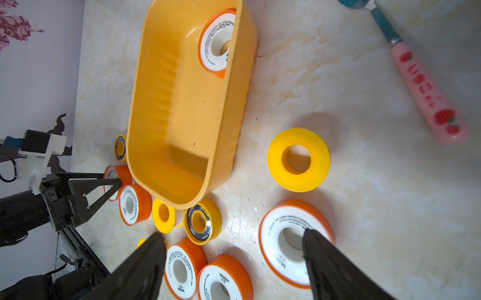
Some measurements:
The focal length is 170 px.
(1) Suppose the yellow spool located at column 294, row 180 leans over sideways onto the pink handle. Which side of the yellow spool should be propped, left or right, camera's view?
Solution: Right
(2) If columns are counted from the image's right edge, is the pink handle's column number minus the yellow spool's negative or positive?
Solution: Negative
